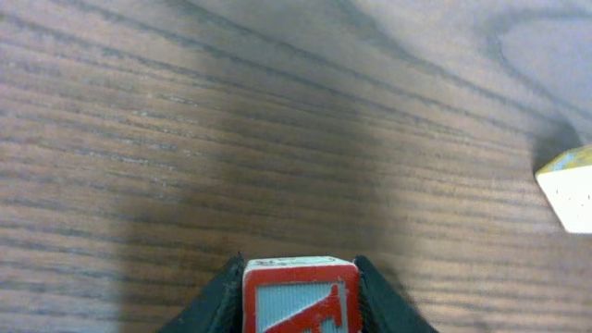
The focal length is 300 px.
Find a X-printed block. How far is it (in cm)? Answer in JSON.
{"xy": [299, 289], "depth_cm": 7.4}
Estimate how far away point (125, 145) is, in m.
0.101
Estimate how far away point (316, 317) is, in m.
0.073
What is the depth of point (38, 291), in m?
0.087
